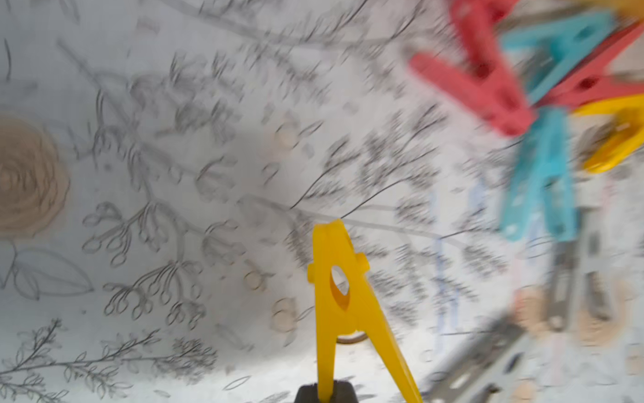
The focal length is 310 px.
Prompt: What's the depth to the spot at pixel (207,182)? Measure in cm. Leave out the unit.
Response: 11.5

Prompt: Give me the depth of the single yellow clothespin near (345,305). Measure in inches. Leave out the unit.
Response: 3.5

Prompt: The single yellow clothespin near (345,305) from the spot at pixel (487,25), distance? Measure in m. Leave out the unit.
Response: 0.116

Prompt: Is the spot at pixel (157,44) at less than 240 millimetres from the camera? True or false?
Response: true

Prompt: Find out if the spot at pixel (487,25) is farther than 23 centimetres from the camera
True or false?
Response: false

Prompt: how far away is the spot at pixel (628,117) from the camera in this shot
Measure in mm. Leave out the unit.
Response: 147

